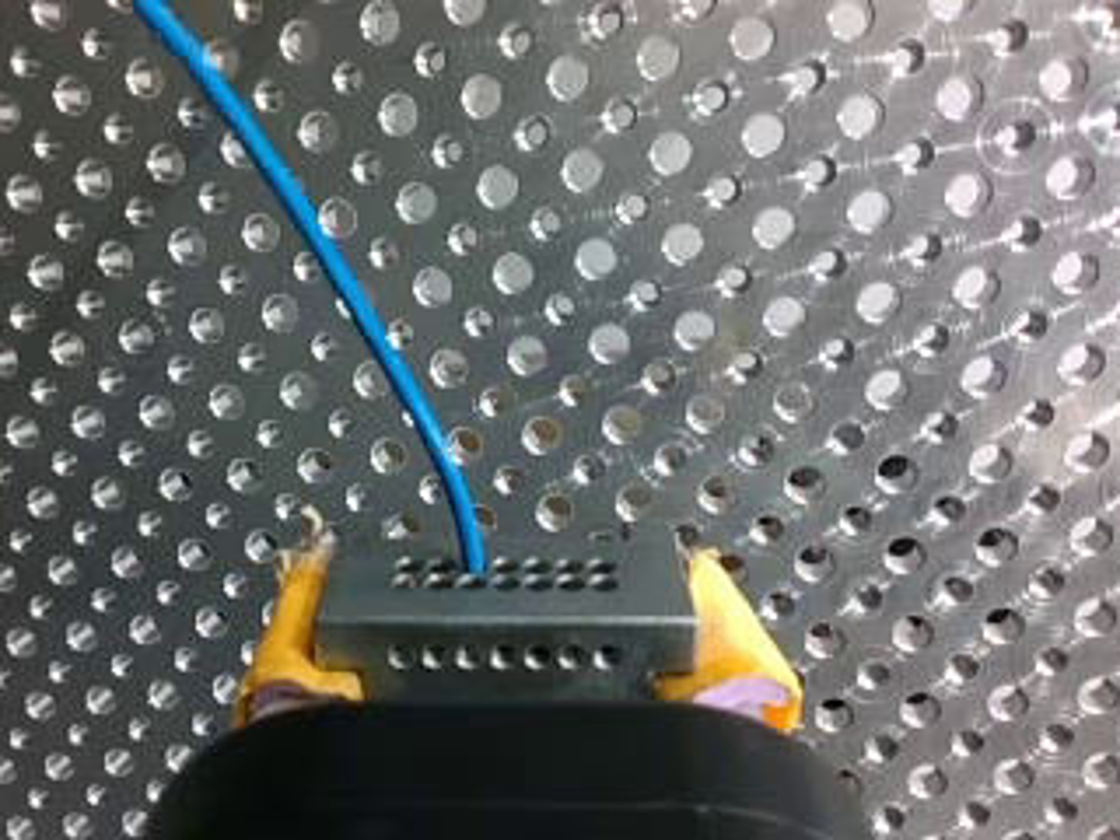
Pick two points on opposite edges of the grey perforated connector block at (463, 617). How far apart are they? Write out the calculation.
True span ~ 4.0 cm
Edges: (319, 620), (690, 613)
Apparent span = sqrt((690 - 319)**2 + (620 - 613)**2) = 371 px
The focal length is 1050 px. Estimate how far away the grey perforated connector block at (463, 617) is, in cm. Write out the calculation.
Distance from the camera = focal length * true span / apparent span = 1050 * 4.0 / 371 = 11.3 cm
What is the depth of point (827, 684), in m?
0.262
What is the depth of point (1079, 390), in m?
0.233
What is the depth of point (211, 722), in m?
0.303
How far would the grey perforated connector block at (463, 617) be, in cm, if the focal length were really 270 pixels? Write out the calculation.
Distance from the camera = focal length * true span / apparent span = 270 * 4.0 / 371 = 2.9 cm
